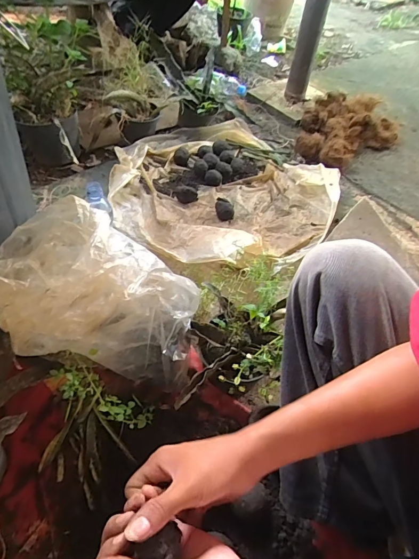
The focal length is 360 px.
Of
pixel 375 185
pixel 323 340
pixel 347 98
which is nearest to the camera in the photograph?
pixel 323 340

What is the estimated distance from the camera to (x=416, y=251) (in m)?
1.021

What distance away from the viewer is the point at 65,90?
1065 mm

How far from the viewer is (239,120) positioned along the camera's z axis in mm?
1277

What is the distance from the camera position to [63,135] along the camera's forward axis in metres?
1.028

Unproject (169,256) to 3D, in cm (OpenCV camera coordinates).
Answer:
(-9.8, -5.7, 89.6)

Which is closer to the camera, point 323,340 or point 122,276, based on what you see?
point 323,340

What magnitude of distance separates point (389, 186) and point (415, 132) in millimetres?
480

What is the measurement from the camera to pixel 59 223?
626 mm

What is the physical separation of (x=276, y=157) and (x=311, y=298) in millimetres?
955

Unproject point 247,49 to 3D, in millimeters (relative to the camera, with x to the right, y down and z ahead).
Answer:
(201, -1209, 1917)

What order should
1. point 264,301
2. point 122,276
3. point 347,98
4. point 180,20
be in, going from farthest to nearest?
point 180,20
point 347,98
point 264,301
point 122,276

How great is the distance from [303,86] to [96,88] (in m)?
0.860

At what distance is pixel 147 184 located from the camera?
1126 millimetres

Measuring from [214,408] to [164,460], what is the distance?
1.228 feet

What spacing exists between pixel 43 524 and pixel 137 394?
0.783ft

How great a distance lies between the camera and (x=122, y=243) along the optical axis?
0.564 metres

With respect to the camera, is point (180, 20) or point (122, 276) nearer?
point (122, 276)

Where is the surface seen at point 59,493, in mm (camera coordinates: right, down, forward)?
(-238, 340, 578)

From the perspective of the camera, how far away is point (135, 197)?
1.083m

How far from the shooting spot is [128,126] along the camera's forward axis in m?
1.139

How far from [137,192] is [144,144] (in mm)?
211

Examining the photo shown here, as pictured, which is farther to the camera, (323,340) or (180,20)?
(180,20)
